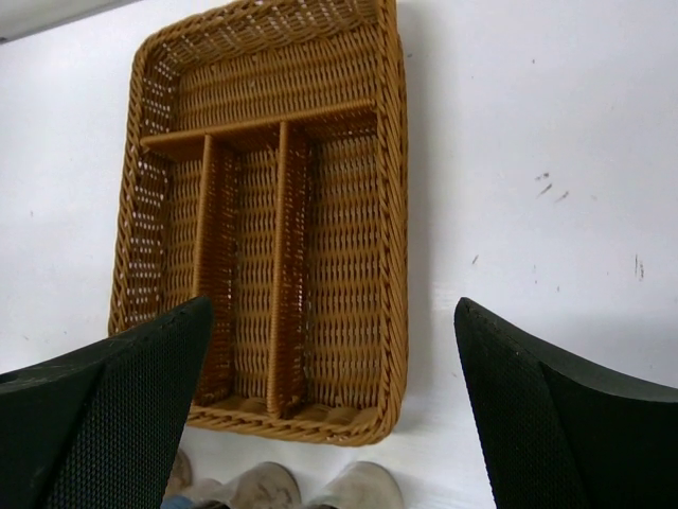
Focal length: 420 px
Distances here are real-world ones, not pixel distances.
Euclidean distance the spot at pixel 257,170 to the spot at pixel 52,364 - 0.365 meters
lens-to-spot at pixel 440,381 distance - 0.347 meters
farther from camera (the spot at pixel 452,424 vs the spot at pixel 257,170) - the spot at pixel 257,170
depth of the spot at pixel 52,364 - 0.086 meters
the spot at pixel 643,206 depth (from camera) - 0.311 meters
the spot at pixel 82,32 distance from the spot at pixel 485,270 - 0.646 meters
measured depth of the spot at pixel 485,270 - 0.346 meters
